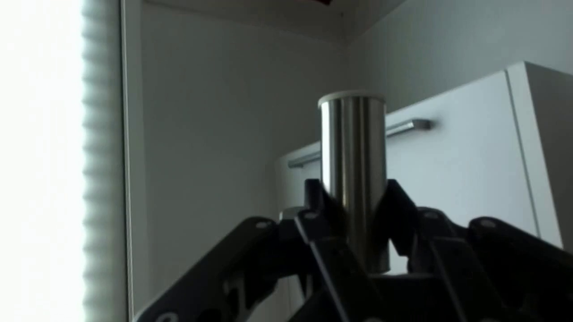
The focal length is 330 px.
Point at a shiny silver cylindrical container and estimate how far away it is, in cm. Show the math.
Position in the image: (352, 108)
Edges: (322, 183), (386, 181)
Apparent span = sqrt((386 - 322)^2 + (183 - 181)^2) = 64 px
Real span: about 2.8 cm
Depth = focal length * real span / apparent span = 330 * 2.8 / 64 = 14.4 cm
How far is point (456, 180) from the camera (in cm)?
45.0
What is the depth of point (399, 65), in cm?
93.3
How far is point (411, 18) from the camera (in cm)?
89.5
